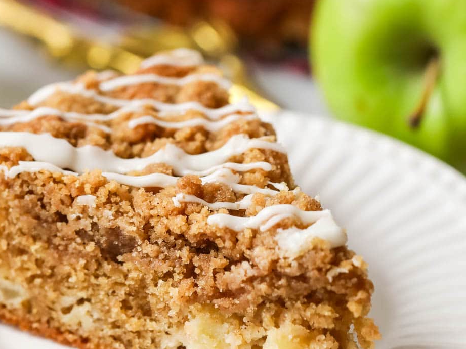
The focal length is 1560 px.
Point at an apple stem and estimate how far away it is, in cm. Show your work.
Pixel: (426, 91)
Edges: (413, 127), (438, 54)
Apparent size = sqrt((438 - 413)^2 + (127 - 54)^2) = 77 px
Physical size ≈ 2.0 cm
Distance from the camera = focal length * physical size / apparent size = 1560 * 2.0 / 77 = 40.5 cm
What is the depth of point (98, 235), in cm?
34.3
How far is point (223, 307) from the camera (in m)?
0.33
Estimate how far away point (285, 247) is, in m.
0.32
